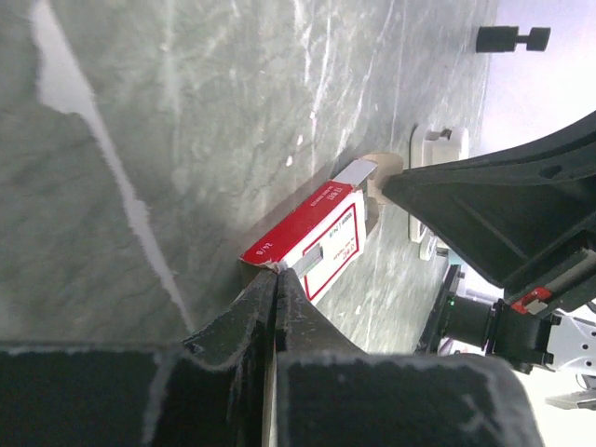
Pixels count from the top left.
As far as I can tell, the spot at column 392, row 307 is 357 mm from the camera.
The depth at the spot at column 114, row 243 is 98 mm.
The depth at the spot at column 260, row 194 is 148 mm.
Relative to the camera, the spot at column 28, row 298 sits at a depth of 83 mm.
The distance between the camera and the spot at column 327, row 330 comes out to 86 mm.
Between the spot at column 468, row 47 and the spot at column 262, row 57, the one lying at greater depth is the spot at column 468, row 47.
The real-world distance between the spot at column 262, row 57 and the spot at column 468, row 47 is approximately 368 mm.
